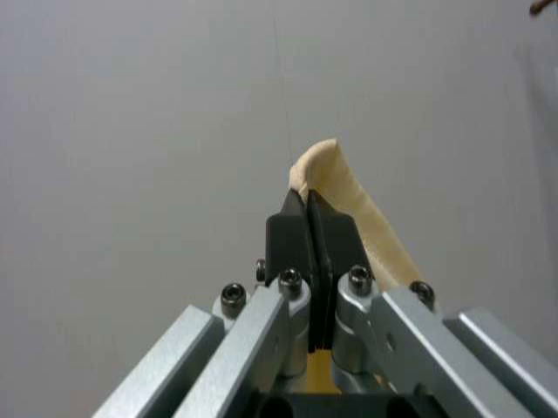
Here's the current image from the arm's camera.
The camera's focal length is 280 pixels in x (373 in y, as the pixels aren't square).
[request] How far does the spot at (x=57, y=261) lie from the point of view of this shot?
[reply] 61.3 centimeters
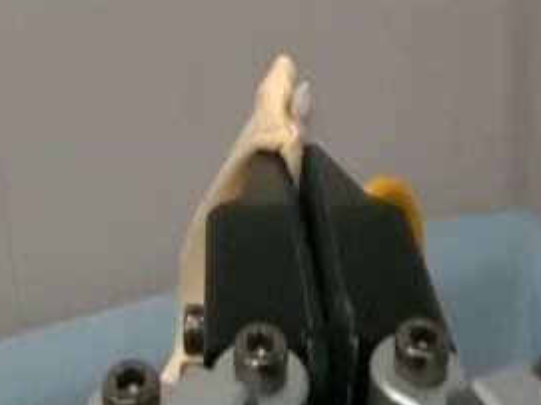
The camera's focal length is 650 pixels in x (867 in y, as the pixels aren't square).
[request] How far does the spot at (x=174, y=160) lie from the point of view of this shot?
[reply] 74.8 centimeters
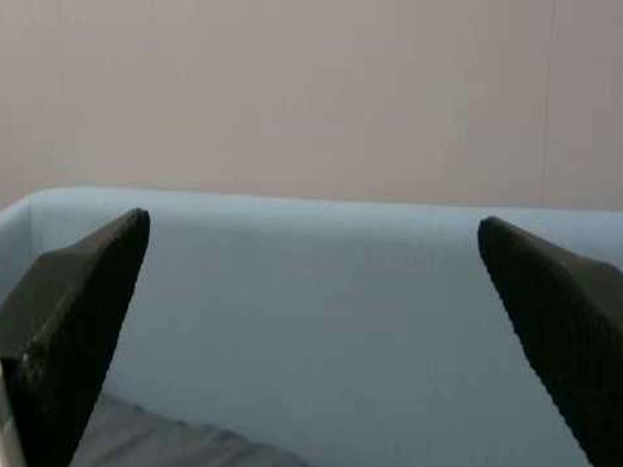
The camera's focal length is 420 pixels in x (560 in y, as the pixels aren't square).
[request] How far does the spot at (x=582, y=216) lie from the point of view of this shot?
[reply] 67.7 centimeters
